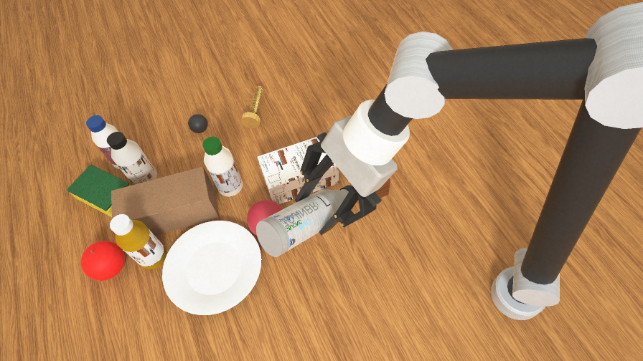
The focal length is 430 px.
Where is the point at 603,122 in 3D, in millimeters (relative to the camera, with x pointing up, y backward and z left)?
(42, -316, -206)

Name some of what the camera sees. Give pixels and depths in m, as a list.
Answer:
- bottle (222, 167): 0.750 m
- plate (212, 268): 0.750 m
- bolt (251, 117): 0.886 m
- ball (197, 123): 0.887 m

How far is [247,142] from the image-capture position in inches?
35.31

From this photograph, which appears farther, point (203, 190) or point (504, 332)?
point (203, 190)

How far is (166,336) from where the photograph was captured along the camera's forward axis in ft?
2.284

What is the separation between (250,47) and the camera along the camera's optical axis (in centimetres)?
105.3

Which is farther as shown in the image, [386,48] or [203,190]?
[386,48]

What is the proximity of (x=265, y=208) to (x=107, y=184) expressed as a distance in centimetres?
32.5

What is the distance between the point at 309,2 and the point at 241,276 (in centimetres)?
75.2

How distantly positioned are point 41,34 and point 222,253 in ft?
2.734

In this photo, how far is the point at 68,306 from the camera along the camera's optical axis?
731mm

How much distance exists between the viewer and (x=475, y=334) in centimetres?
67.1

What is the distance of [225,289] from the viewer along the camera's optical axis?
72.8 centimetres

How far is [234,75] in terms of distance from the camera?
3.295ft

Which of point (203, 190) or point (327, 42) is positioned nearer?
point (203, 190)

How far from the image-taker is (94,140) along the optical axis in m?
0.806

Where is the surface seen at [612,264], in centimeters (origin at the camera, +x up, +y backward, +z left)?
(-14.0, -71.8, -48.3)

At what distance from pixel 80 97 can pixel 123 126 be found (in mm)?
154
